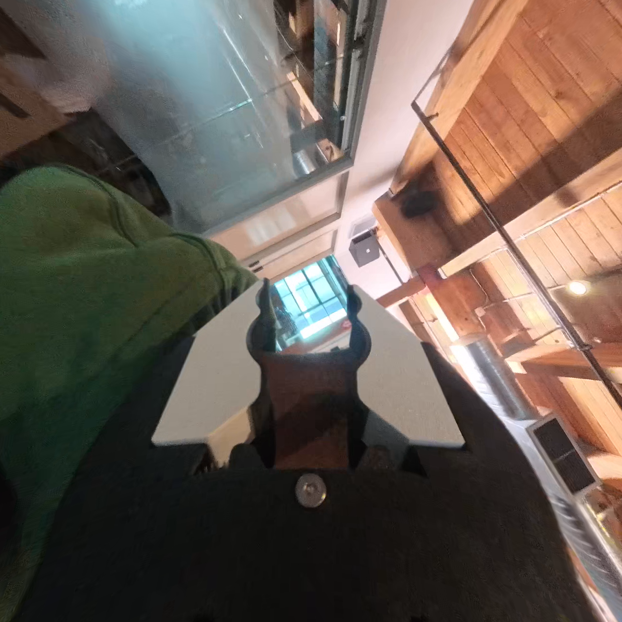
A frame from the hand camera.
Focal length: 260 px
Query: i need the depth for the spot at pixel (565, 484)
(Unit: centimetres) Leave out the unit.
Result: 220.1
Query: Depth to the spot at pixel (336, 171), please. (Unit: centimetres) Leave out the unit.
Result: 239.4
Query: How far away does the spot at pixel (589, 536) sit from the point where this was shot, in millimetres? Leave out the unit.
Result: 2259
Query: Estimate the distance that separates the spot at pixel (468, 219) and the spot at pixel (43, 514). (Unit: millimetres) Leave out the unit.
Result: 3463
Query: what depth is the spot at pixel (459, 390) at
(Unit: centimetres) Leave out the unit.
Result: 7.6
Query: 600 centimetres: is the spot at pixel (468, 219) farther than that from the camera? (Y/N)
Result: N
